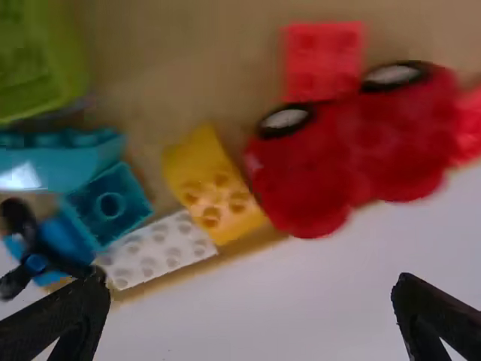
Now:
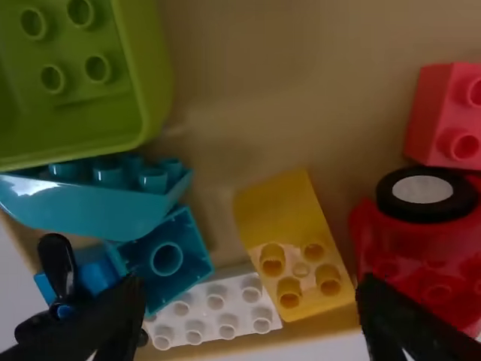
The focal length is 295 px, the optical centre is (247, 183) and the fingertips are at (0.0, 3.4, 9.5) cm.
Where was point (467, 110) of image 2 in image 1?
[305, 58]
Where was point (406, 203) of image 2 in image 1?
[275, 129]
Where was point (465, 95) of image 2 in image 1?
[303, 48]
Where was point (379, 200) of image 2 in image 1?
[259, 132]
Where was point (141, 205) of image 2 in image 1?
[76, 161]
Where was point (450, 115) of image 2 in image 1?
[295, 63]
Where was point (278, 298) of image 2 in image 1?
[205, 225]
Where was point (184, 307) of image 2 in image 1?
[135, 249]
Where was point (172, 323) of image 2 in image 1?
[128, 265]
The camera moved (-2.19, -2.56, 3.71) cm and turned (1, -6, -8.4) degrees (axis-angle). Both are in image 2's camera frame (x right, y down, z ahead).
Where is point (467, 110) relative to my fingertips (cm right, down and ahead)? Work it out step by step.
In image 1: (305, 58)
Lens distortion: small
With the camera's turn undone = (305, 58) rotated by (-1, 6, 8.4) degrees = (355, 73)
Disparity in x = 355 - 467 = -112 px
Pixels from centre = 355 - 247 = 108 px
Depth = (focal length * move right - pixels from centre * move ahead) / disparity = (295 * (-2.19) - 108 * 3.71) / (-112) = (-646.05 - 400.68) / (-112) = -1046.73 / (-112) = 9.3 cm
Right of the camera = (x - centre x) * depth / focal length = (467 - 247) * 9.3 / 295 = 6.9 cm
Down from the camera = (y - centre y) * depth / focal length = (110 - 183) * 9.3 / 295 = -2.3 cm
From the fingertips = (right, down, depth) - fingertips = (6.9, -2.3, 9.3) - (0.0, 3.4, 9.5) = (6.9, -5.7, -0.2) cm
Would closing now pinch that exact spot? no
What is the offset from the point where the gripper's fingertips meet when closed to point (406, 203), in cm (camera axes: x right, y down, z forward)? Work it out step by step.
In image 1: (275, 129)
Lens distortion: small
With the camera's turn undone = (275, 129) rotated by (-1, 6, 8.4) degrees = (314, 140)
Disparity in x = 314 - 406 = -92 px
Pixels from centre = 314 - 247 = 67 px
Depth = (focal length * move right - pixels from centre * move ahead) / disparity = (295 * (-2.19) - 67 * 3.71) / (-92) = (-646.05 - 248.57) / (-92) = -894.62 / (-92) = 9.7 cm
Right of the camera = (x - centre x) * depth / focal length = (406 - 247) * 9.7 / 295 = 5.2 cm
Down from the camera = (y - centre y) * depth / focal length = (203 - 183) * 9.7 / 295 = 0.7 cm
From the fingertips = (right, down, depth) - fingertips = (5.2, 0.7, 9.7) - (0.0, 3.4, 9.5) = (5.2, -2.7, 0.2) cm
Would closing now pinch that exact spot? no
